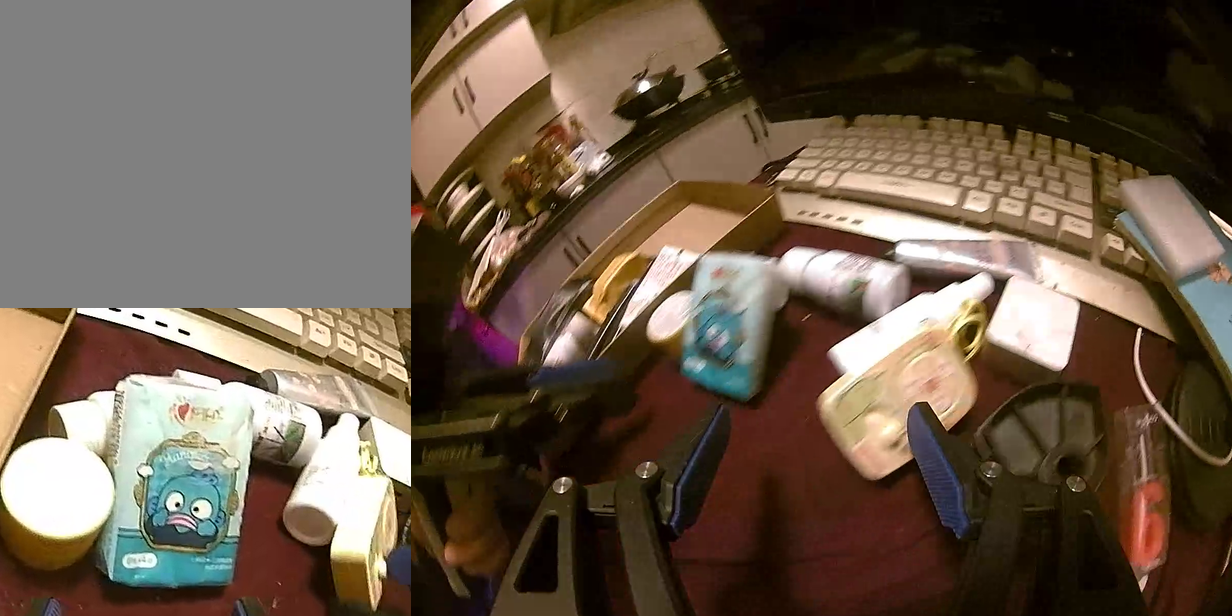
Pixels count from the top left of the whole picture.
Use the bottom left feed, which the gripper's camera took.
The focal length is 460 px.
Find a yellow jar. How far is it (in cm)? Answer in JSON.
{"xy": [56, 505], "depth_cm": 15.0}
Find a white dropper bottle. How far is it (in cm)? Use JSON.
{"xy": [320, 483], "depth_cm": 20.6}
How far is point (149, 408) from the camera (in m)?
0.159
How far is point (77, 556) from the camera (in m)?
0.165
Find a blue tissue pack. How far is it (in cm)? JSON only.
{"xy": [179, 483], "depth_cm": 16.8}
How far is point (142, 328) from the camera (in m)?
0.257
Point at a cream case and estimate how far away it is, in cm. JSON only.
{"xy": [361, 550], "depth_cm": 18.1}
